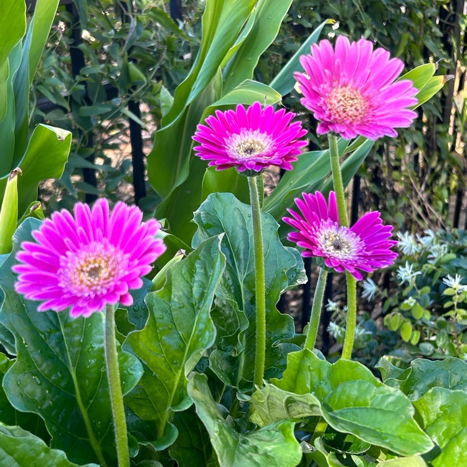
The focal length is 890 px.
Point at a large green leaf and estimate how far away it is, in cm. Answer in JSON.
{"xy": [174, 338], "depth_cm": 65.4}
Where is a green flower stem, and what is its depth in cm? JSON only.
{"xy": [349, 275], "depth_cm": 64.7}
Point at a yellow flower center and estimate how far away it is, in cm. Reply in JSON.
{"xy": [347, 104], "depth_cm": 62.9}
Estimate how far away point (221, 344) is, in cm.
72.2
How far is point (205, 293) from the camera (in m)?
0.643
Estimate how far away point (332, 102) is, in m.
0.625
